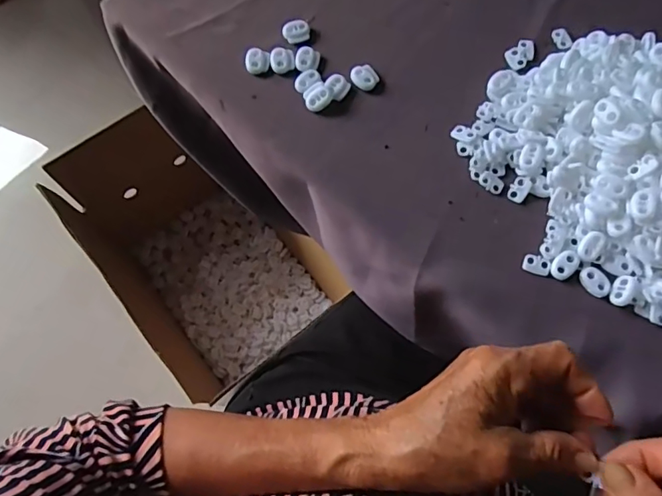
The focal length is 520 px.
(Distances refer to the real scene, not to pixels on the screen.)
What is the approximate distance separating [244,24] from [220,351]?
54.0cm

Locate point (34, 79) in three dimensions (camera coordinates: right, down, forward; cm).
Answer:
(-76.8, -43.6, 134.4)

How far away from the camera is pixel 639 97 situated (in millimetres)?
363

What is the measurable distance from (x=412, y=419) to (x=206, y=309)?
2.135 ft

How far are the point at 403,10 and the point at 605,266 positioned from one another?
0.26 meters

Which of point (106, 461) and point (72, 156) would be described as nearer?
point (106, 461)

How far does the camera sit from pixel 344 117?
40.5cm

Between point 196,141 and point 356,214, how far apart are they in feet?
0.65

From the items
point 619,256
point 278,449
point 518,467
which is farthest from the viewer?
point 619,256

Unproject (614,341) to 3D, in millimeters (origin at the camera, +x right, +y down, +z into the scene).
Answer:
(191, 63, 349)

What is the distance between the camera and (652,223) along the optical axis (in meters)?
0.35

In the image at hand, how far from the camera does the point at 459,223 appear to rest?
1.240 ft

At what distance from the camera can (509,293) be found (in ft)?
1.19

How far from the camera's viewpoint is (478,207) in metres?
0.38

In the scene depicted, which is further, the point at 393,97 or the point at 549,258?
the point at 393,97

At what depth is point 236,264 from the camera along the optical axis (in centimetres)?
89.3

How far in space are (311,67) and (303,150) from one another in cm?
7.1

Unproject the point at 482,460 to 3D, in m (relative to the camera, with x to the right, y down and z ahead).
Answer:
(0.070, 0.099, 0.241)

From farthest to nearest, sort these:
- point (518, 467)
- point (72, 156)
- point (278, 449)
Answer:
point (72, 156) → point (278, 449) → point (518, 467)

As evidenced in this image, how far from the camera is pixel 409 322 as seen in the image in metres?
0.42

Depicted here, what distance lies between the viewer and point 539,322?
0.36 meters
